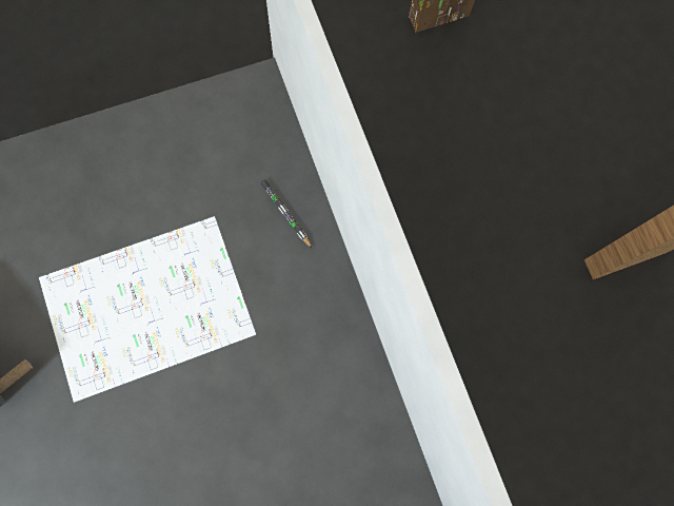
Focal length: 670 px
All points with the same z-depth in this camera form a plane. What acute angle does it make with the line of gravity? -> 76°
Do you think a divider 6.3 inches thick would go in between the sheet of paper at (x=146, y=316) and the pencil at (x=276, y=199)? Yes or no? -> no
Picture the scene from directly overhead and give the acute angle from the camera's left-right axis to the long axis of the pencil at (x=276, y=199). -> 54°
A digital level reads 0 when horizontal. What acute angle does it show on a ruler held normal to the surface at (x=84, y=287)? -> 90°
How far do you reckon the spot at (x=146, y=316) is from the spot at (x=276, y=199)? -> 11.1 inches
